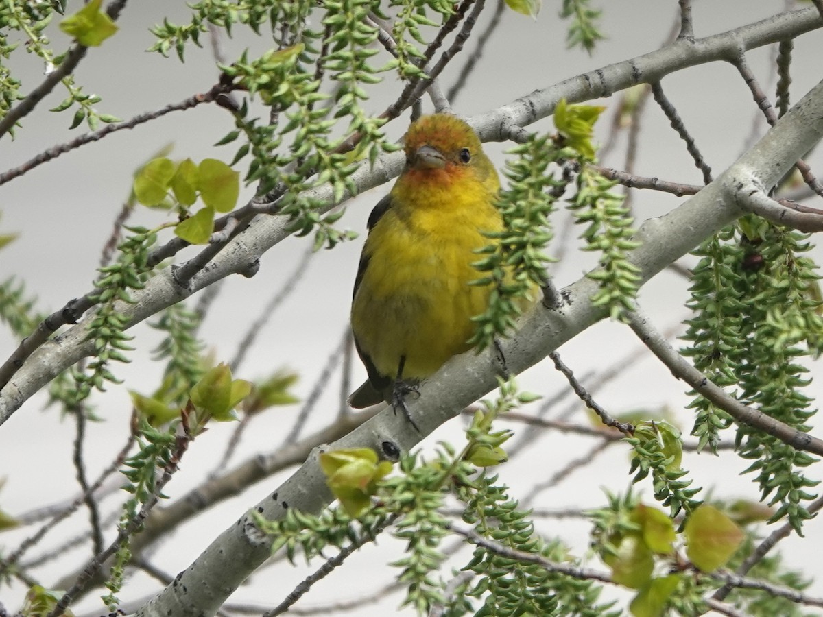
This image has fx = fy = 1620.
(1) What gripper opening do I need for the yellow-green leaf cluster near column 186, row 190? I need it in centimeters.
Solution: That'd be about 3.7cm.
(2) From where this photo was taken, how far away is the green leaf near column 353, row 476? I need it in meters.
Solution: Maybe 0.541m.
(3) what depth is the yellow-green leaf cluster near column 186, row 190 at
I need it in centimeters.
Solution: Somewhere near 57.0cm.
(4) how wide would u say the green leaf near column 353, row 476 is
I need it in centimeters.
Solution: About 2.1cm, judging by the image.
